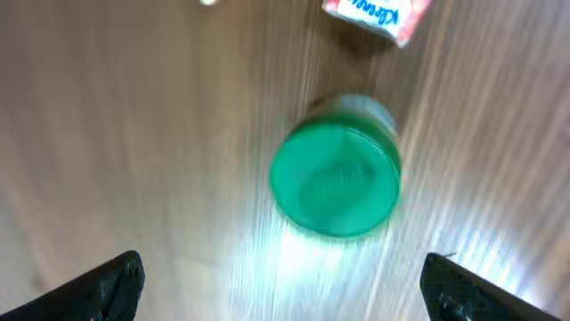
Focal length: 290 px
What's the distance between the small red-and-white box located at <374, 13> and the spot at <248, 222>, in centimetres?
20.7
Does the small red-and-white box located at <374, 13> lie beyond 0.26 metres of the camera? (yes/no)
No
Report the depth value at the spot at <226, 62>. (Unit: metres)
0.225
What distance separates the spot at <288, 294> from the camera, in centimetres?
30.5
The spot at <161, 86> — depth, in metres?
0.254
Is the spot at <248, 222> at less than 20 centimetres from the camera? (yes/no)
No
